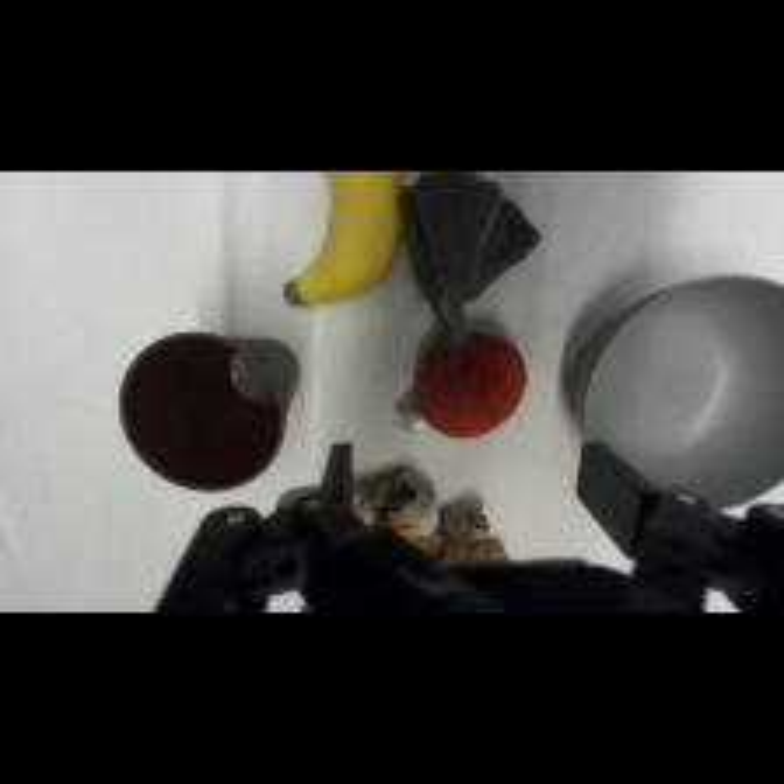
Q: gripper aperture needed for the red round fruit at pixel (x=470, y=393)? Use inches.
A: 3.1
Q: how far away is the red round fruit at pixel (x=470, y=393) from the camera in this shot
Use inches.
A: 11.6
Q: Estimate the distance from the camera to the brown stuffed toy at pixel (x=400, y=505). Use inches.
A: 13.3
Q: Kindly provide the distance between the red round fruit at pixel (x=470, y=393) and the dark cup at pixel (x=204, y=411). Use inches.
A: 7.6
